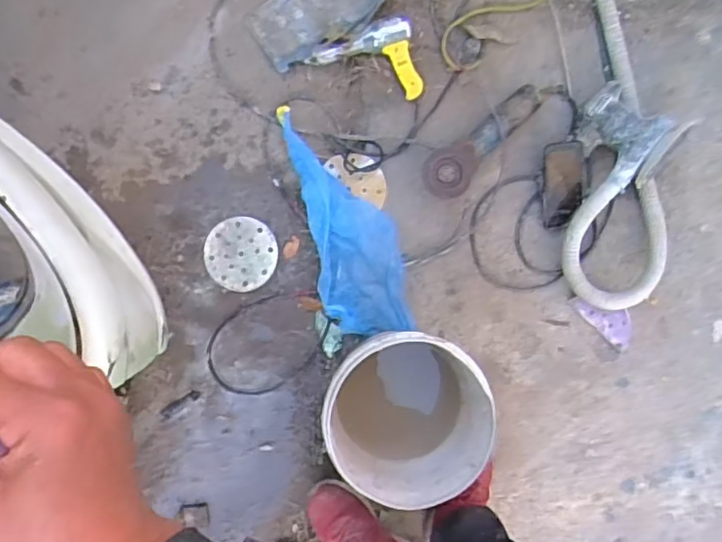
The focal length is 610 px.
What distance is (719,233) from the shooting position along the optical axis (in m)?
1.196

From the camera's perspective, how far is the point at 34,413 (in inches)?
11.36

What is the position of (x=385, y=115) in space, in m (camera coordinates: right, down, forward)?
(0.047, -0.294, 1.157)

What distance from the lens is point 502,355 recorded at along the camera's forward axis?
1.183 meters

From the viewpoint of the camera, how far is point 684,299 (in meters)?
1.204

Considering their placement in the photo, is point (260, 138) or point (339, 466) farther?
point (260, 138)

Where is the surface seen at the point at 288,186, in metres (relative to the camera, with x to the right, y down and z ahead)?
(-0.141, -0.164, 1.192)

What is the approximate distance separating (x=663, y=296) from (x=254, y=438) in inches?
33.28

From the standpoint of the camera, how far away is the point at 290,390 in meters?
1.194

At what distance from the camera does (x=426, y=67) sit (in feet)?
3.806

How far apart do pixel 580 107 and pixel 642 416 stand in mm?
615

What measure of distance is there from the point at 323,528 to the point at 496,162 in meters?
0.747

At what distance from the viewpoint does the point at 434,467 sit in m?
1.033

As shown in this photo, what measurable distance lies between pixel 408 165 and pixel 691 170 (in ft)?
1.814

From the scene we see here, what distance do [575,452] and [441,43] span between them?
82.9 centimetres

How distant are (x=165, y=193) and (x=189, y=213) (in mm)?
60

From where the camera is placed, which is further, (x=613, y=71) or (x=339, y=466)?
(x=613, y=71)

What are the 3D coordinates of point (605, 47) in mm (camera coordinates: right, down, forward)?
(464, -424, 1163)

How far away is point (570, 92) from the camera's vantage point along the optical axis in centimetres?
118.4

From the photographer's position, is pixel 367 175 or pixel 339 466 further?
pixel 367 175

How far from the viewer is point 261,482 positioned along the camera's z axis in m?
1.192
